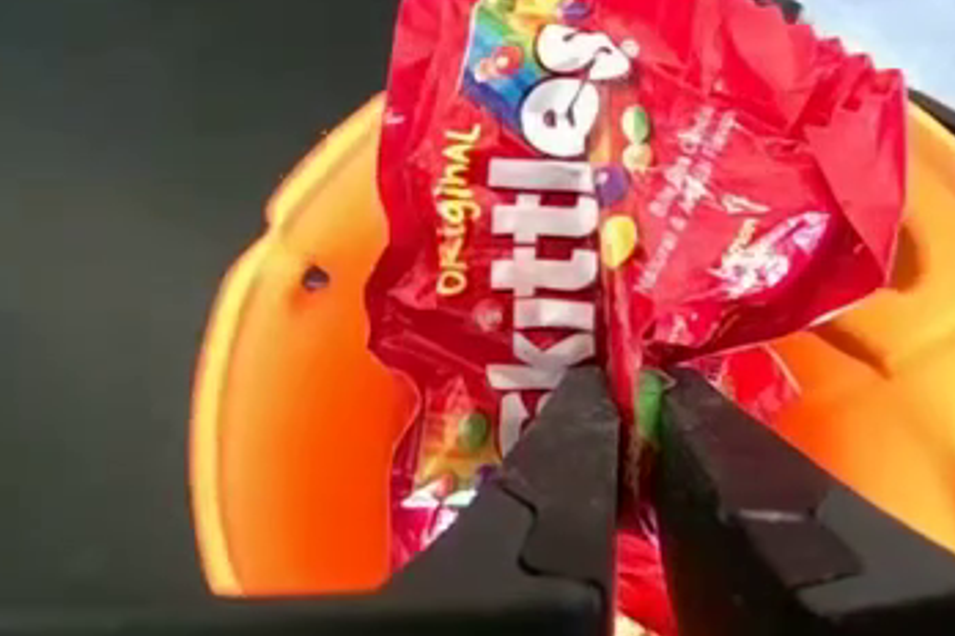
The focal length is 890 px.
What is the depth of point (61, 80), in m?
0.341
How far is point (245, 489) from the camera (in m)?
0.169
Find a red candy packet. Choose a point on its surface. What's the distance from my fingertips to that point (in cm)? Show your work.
Where the fingertips would meet: at (627, 423), depth ≈ 10.9 cm
Red candy packet: at (646, 143), depth ≈ 11.2 cm
Forward = object depth - fingertip depth = 11.2 - 10.9 = 0.3 cm
Right of the fingertips ≈ 0.3 cm
Down from the fingertips ≈ -3.5 cm
Distance = √(forward² + right² + down²) = √(0.3² + 0.3² + (-3.5)²) = 3.5 cm
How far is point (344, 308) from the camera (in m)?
0.189
